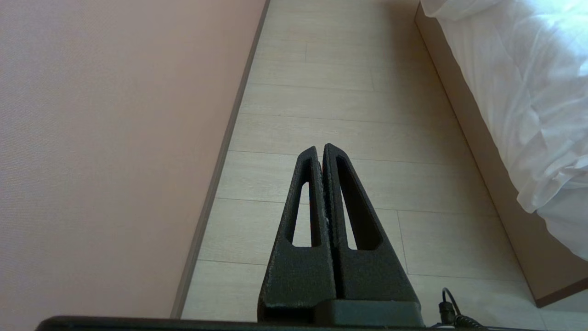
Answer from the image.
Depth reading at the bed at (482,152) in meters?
0.976 m
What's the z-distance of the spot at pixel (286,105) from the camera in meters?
1.178 m
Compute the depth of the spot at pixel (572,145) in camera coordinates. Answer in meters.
0.436 m
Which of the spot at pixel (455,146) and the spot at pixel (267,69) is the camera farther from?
The spot at pixel (267,69)
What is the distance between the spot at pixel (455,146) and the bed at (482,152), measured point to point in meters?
0.099 m
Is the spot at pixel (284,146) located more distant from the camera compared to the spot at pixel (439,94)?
No
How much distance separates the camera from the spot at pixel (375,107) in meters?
1.184 m
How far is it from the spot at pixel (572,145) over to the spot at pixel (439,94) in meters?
0.882 m
